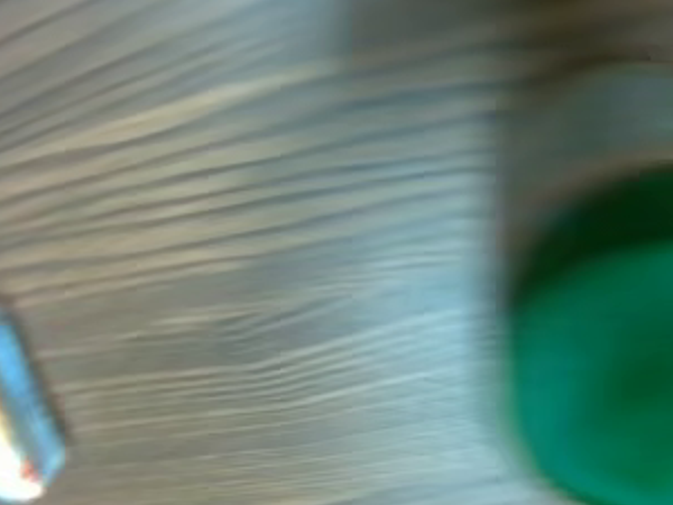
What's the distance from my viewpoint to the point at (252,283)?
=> 23 cm
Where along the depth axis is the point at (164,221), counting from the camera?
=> 22 cm
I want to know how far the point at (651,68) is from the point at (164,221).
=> 14 cm
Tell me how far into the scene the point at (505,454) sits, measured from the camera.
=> 25 cm
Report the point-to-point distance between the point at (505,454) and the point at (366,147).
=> 13 cm
